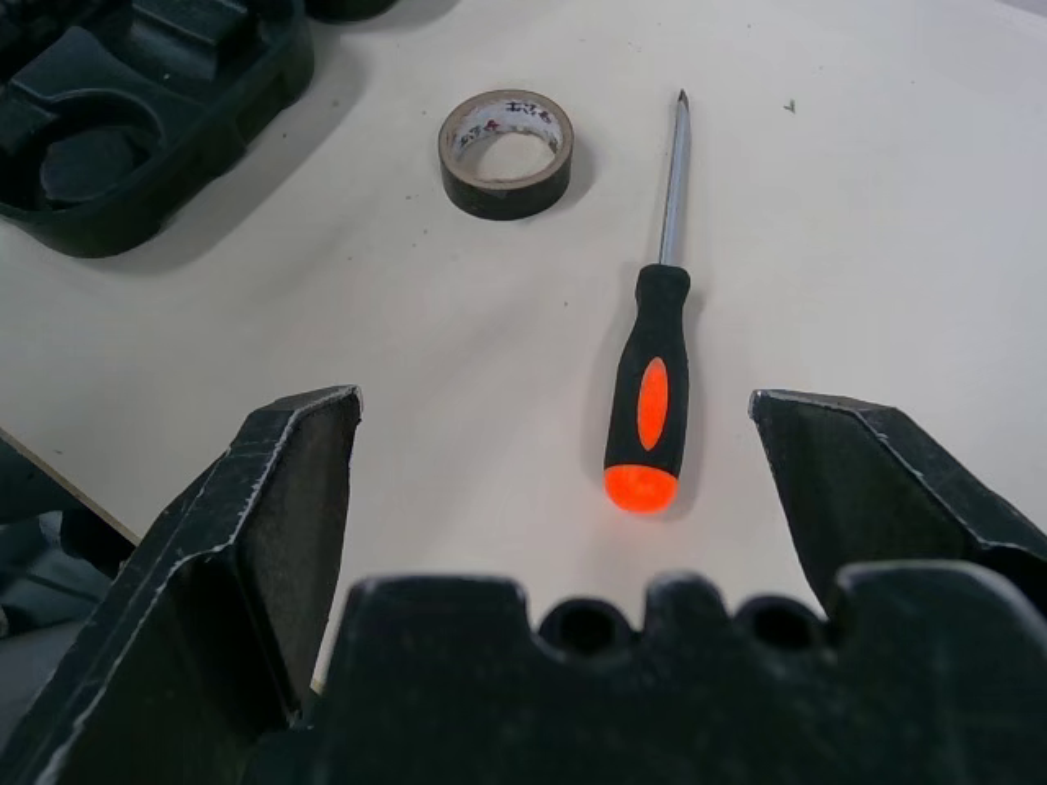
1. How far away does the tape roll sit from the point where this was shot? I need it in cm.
25.8 centimeters
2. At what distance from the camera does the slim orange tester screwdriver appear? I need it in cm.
19.9 centimeters
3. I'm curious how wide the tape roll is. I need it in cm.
5.0 centimeters
